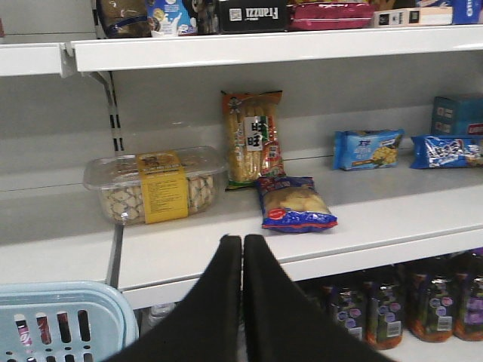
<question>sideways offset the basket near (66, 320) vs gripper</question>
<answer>left 150 mm</answer>
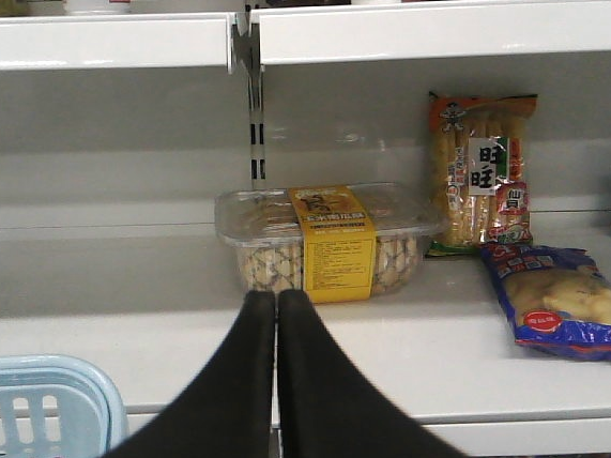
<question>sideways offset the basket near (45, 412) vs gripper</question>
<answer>left 138 mm</answer>
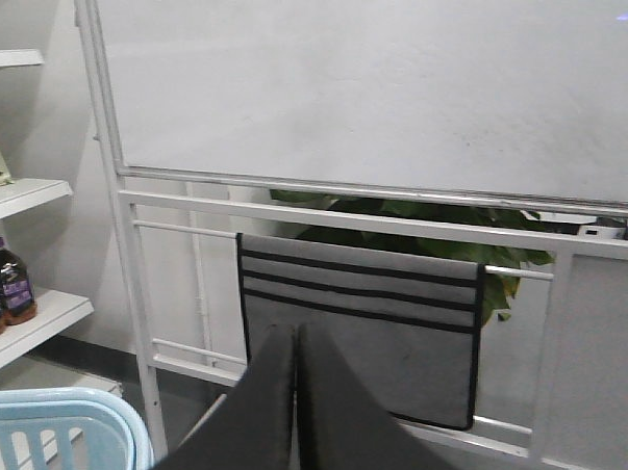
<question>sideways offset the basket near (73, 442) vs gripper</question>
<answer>left 137 mm</answer>
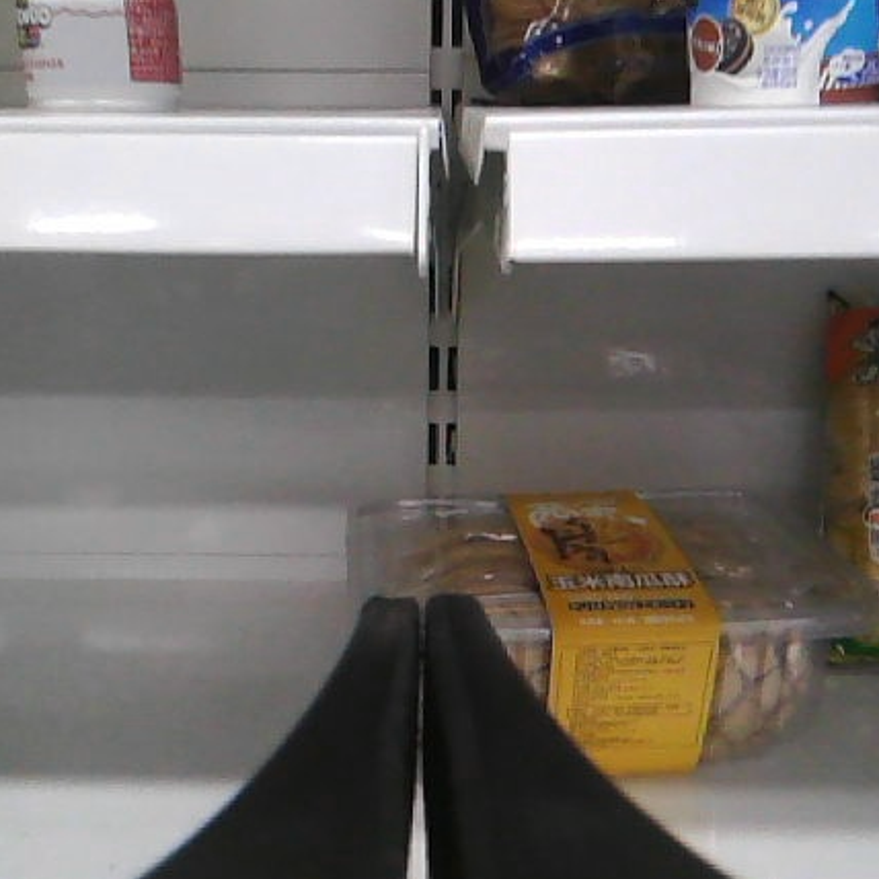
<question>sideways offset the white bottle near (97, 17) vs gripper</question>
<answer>left 99 mm</answer>
